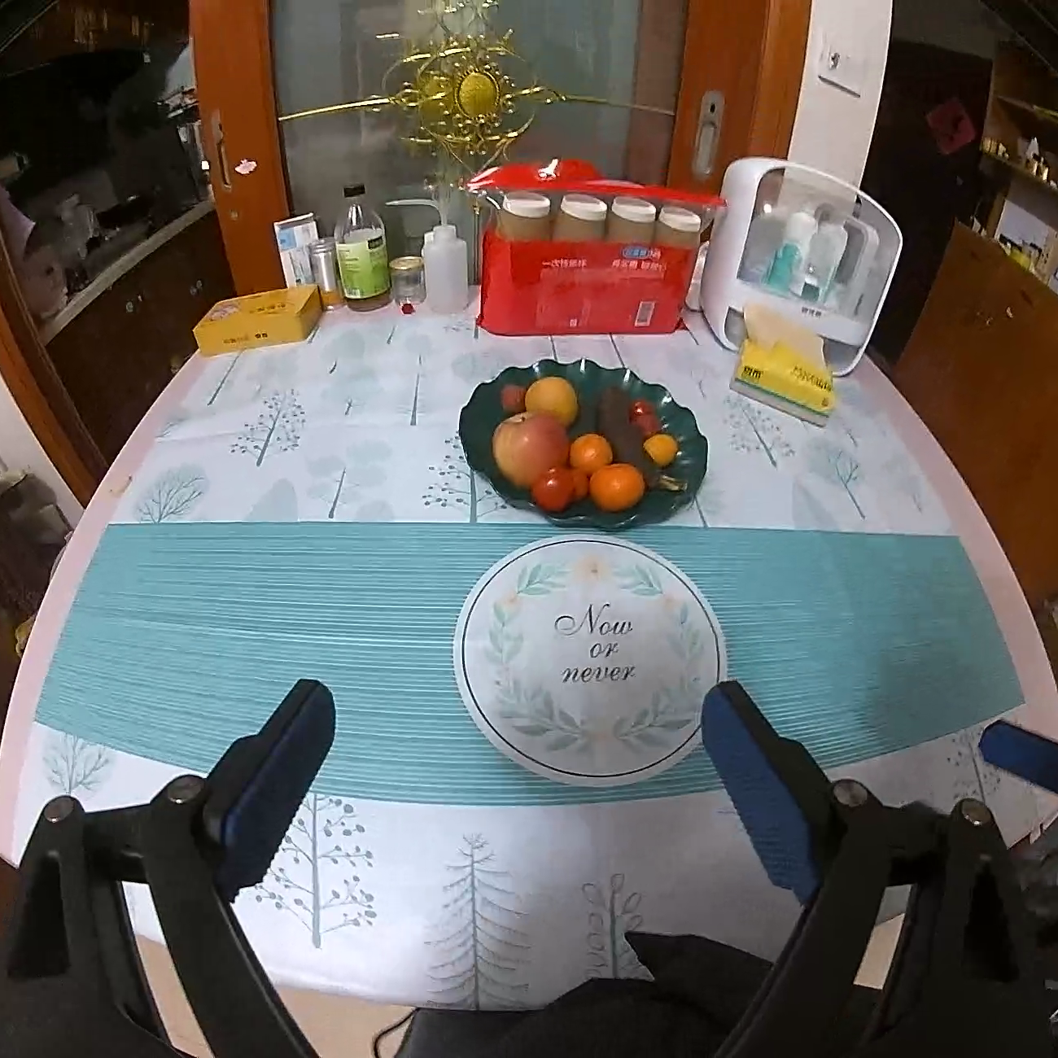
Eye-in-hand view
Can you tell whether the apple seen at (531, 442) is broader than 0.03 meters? Yes
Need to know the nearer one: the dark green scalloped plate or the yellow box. The dark green scalloped plate
